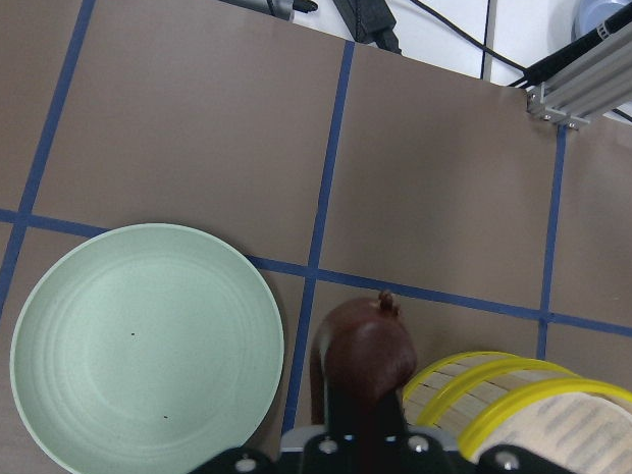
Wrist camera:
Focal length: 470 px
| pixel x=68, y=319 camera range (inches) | 14.6 |
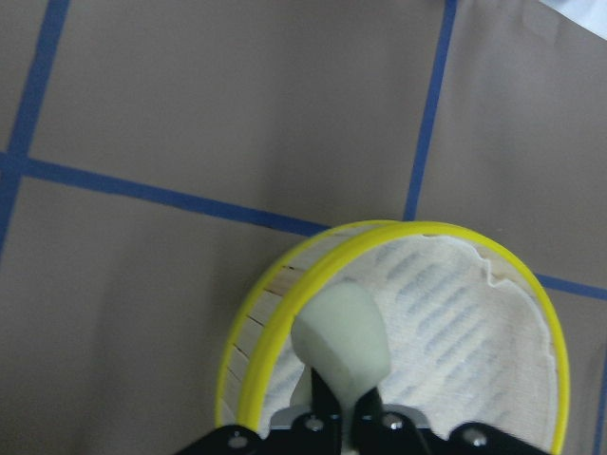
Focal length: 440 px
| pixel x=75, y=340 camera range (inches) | 9.3 |
